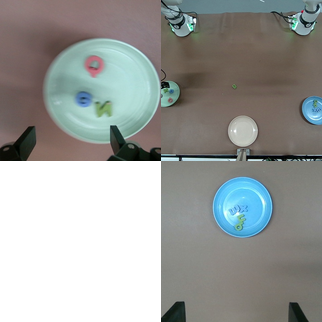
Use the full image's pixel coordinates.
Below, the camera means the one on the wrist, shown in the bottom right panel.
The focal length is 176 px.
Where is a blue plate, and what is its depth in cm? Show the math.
Pixel: (224, 192)
Edges: (221, 186), (263, 228)
Apparent size = √((263 − 221)² + (228 − 186)²) = 59 px
Physical size ≈ 20.1 cm
Depth = focal length × physical size ÷ apparent size = 176 × 20.1 ÷ 59 = 60.0 cm
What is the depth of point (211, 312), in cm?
65.5
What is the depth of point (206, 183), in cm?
60.4
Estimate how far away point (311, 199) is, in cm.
59.6
